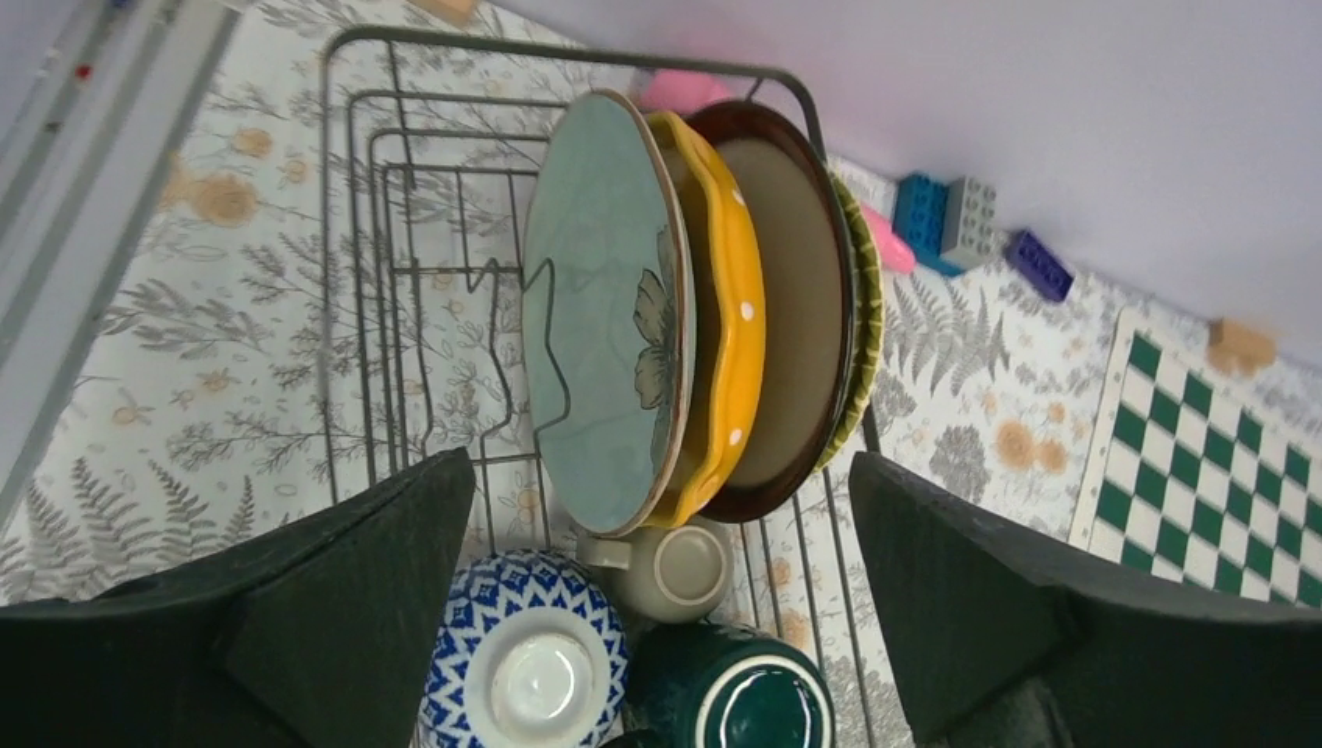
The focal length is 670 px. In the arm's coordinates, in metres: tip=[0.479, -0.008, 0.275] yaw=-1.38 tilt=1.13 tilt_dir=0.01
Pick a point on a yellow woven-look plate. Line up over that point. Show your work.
Yellow woven-look plate: pixel (869, 318)
Where the gripper would land: (497, 506)
Gap right in the image ≈ 0.129 m
Gap up in the image ≈ 0.075 m
Image right, in the arm's axes = (cos(yaw), sin(yaw)) = (cos(-1.38), sin(-1.38)) = (0.190, -0.982)
Image up, in the arm's axes = (-sin(yaw), cos(yaw)) = (0.982, 0.190)
Move = gap right * image right + gap up * image up = 0.129 * (0.190, -0.982) + 0.075 * (0.982, 0.190) = (0.098, -0.112) m
Target = tip + move = (0.479, -0.008) + (0.098, -0.112) = (0.577, -0.120) m
Distance to move = sqrt(0.098^2 + (-0.112)^2) = 0.149 m
Lined up already (within 0.02 m)? 0.149 >= 0.02, so no
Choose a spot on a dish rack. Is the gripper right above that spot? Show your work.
Dish rack: pixel (434, 147)
Where the gripper would land: (497, 506)
Gap right in the image ≈ -0.051 m
Gap up in the image ≈ 0.216 m
Image right, in the arm's axes = (cos(yaw), sin(yaw)) = (cos(-1.38), sin(-1.38)) = (0.190, -0.982)
Image up, in the arm's axes = (-sin(yaw), cos(yaw)) = (0.982, 0.190)
Move = gap right * image right + gap up * image up = -0.051 * (0.190, -0.982) + 0.216 * (0.982, 0.190) = (0.202, 0.091) m
Target = tip + move = (0.479, -0.008) + (0.202, 0.091) = (0.681, 0.083) m
Distance to move = sqrt(0.202^2 + 0.091^2) = 0.222 m
Lined up (within 0.02 m)? 0.222 >= 0.02, so no
